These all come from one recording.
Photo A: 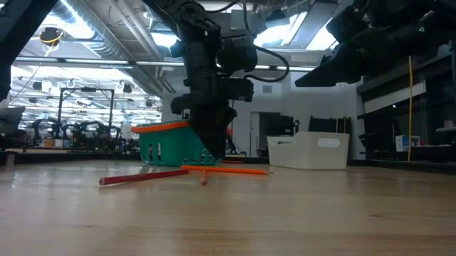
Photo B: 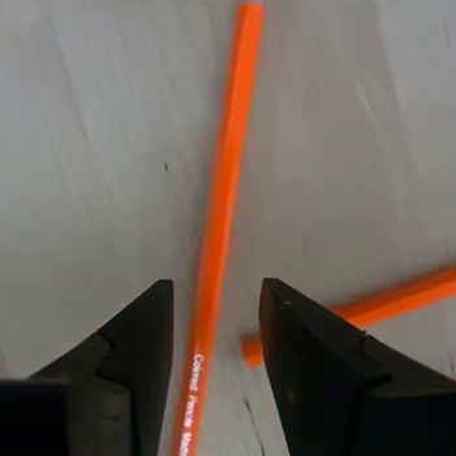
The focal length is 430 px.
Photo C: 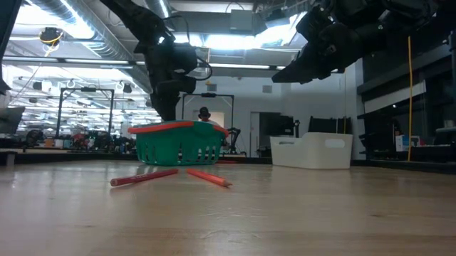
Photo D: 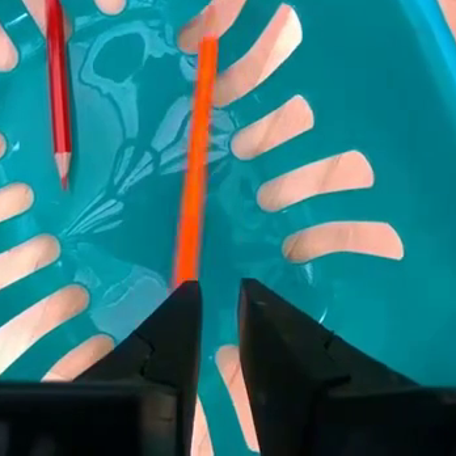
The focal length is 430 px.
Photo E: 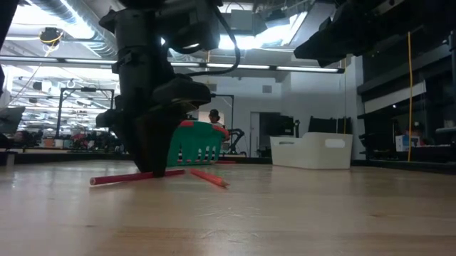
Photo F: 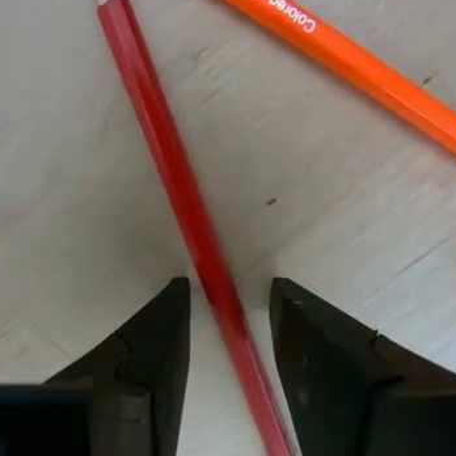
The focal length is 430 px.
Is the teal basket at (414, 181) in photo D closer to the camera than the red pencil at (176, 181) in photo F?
No.
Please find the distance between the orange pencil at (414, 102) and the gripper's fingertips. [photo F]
~6.2cm.
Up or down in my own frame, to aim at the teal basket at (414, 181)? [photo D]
Up.
